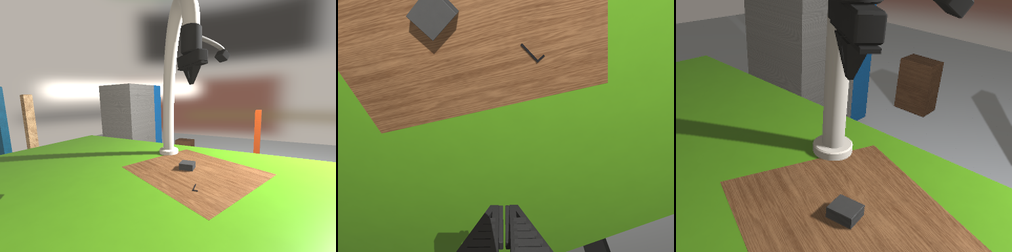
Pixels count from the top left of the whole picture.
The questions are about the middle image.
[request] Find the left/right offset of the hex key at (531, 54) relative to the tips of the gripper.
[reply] 4 cm right.
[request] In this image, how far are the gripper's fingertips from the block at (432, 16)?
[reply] Approximately 29 cm.
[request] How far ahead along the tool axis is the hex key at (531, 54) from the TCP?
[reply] Approximately 30 cm.
